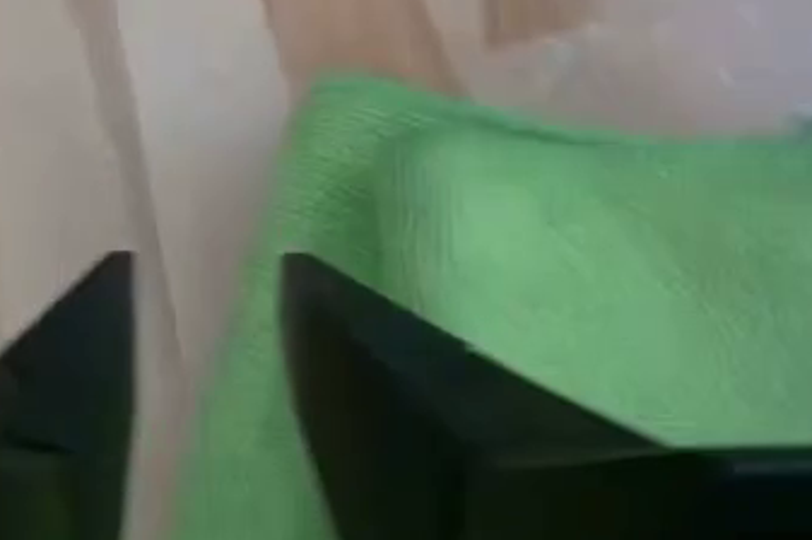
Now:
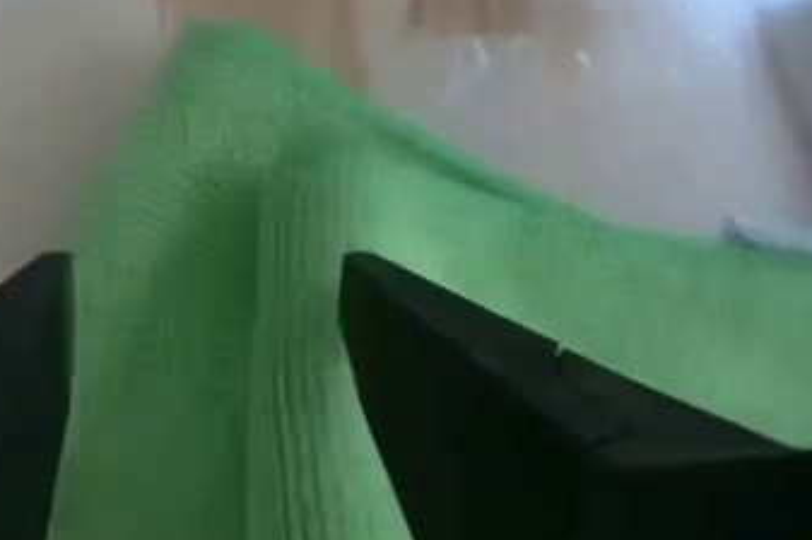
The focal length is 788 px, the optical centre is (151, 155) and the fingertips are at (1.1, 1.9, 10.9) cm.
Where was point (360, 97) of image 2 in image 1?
[456, 102]
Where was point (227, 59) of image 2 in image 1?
[338, 102]
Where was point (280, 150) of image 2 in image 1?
[385, 155]
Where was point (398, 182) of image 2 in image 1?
[486, 152]
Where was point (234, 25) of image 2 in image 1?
[343, 79]
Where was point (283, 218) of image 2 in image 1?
[391, 199]
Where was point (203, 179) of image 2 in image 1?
[332, 189]
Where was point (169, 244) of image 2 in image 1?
[319, 241]
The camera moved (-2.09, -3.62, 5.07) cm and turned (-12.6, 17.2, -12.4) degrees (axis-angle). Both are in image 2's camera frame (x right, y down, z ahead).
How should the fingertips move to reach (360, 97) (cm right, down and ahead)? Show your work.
Match in image 1: (456, 102)
Lens distortion: small
Corrected for the turn = (456, 102) rotated by (12.6, -17.2, 12.4) degrees = (234, -27)
Disparity in x = 234 - 360 = -126 px
Pixels from centre = 234 - 151 = 83 px
Depth = (focal length * move right - pixels from centre * move ahead) / disparity = (788 * (-2.09) - 83 * 5.07) / (-126) = (-1646.92 - 420.81) / (-126) = -2067.73 / (-126) = 16.4 cm
Right of the camera = (x - centre x) * depth / focal length = (360 - 151) * 16.4 / 788 = 4.3 cm
Down from the camera = (y - centre y) * depth / focal length = (97 - 155) * 16.4 / 788 = -1.2 cm
Offset = (right, down, depth) - fingertips = (4.3, -1.2, 16.4) - (1.1, 1.9, 10.9) = (3.2, -3.1, 5.5) cm
Is that point where the fingertips would close? no
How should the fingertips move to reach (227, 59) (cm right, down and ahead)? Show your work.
Match in image 1: (338, 102)
Lens distortion: small
Corrected for the turn = (338, 102) rotated by (12.6, -17.2, 12.4) degrees = (127, -57)
Disparity in y = -57 - 59 = -116 px
Pixels from centre = -57 - 155 = -212 px
Depth = (focal length * move down - pixels from centre * move ahead) / disparity = (788 * (-3.62) - (-212) * 5.07) / (-116) = (-2852.56 - (-1074.84)) / (-116) = -1777.72 / (-116) = 15.3 cm
Right of the camera = (x - centre x) * depth / focal length = (227 - 151) * 15.3 / 788 = 1.5 cm
Down from the camera = (y - centre y) * depth / focal length = (59 - 155) * 15.3 / 788 = -1.9 cm
Offset = (right, down, depth) - fingertips = (1.5, -1.9, 15.3) - (1.1, 1.9, 10.9) = (0.4, -3.8, 4.4) cm
Is that point where the fingertips would close? no
